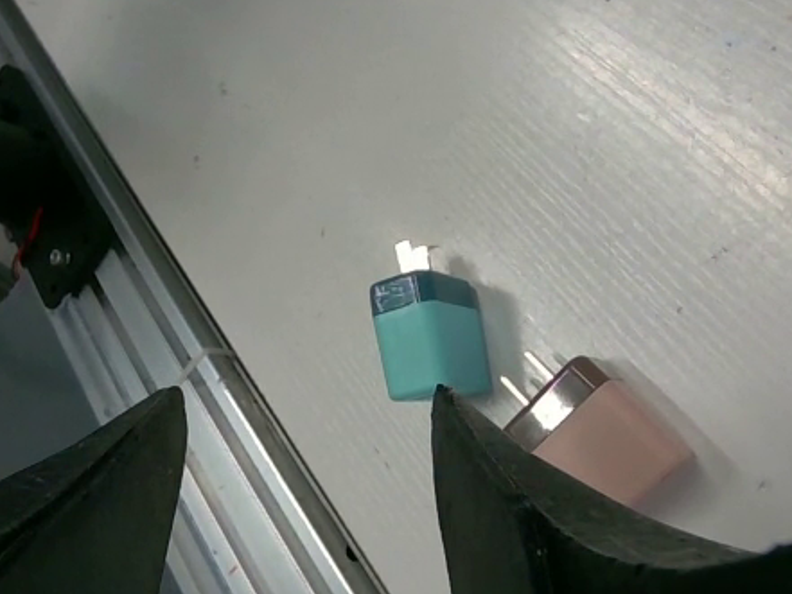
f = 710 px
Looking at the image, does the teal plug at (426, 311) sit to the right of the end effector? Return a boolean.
True

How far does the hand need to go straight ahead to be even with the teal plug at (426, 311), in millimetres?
Roughly 81 millimeters

